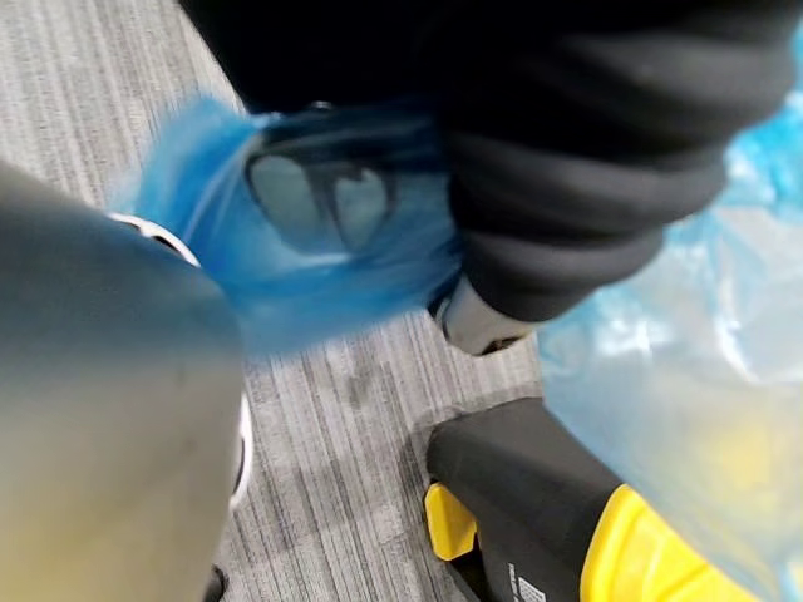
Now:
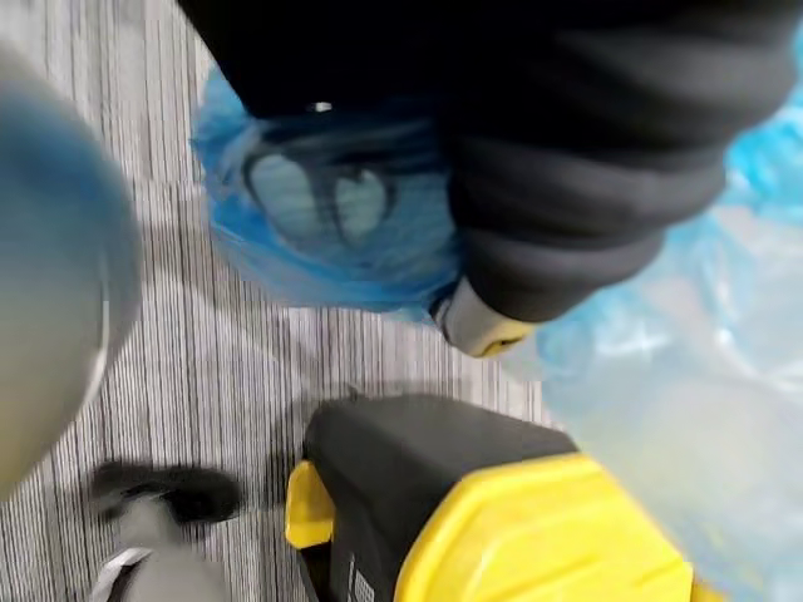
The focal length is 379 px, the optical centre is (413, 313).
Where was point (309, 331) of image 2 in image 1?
[407, 369]
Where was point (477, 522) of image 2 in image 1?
[638, 527]
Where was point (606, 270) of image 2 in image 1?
on the gripper
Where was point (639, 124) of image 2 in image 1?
on the gripper
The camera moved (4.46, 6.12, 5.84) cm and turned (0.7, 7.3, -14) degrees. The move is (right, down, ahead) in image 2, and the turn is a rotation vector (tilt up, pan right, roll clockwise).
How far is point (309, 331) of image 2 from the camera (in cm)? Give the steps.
Match in image 1: (407, 369)
Lens distortion: small
With the camera's turn undone = (407, 369) rotated by (-0.7, -7.3, 14) degrees = (345, 365)
Shift in x = 345 - 309 = 36 px
Pixels from centre = 345 - 413 = -68 px
Depth = (focal length * move right - pixels from centre * move ahead) / shift = (379 * 4.46 - (-68) * 5.84) / 36 = (1690.34 - (-397.12)) / 36 = 2087.46 / 36 = 58.0 cm
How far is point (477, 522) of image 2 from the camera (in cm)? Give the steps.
Match in image 1: (638, 527)
Lens distortion: small
With the camera's turn undone = (638, 527) rotated by (-0.7, -7.3, 14) degrees = (524, 561)
Shift in x = 524 - 477 = 47 px
Pixels from centre = 524 - 413 = 111 px
Depth = (focal length * move right - pixels from centre * move ahead) / shift = (379 * 4.46 - 111 * 5.84) / 47 = (1690.34 - 648.24) / 47 = 1042.1 / 47 = 22.2 cm
